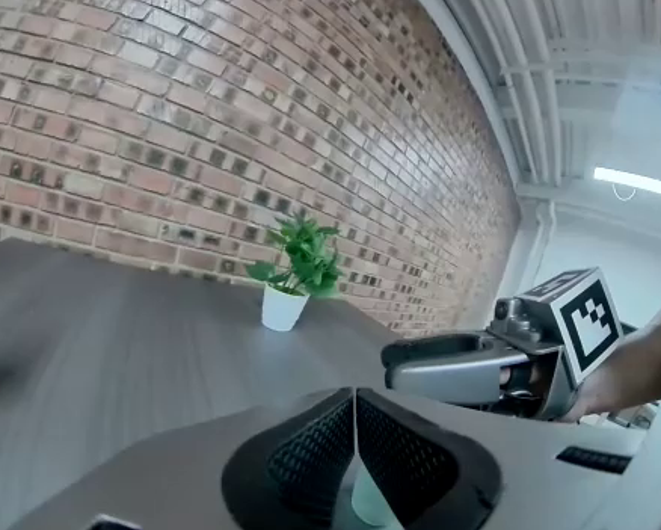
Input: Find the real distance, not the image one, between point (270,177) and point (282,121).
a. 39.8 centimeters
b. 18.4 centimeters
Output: b
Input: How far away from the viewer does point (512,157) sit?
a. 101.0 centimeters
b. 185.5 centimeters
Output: b
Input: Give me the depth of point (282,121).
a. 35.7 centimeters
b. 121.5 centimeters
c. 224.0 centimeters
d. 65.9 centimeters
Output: d
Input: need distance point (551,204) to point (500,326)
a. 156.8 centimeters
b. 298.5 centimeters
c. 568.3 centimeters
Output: b
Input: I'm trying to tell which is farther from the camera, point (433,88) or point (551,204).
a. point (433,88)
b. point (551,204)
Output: b
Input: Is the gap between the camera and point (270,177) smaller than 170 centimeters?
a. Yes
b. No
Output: a
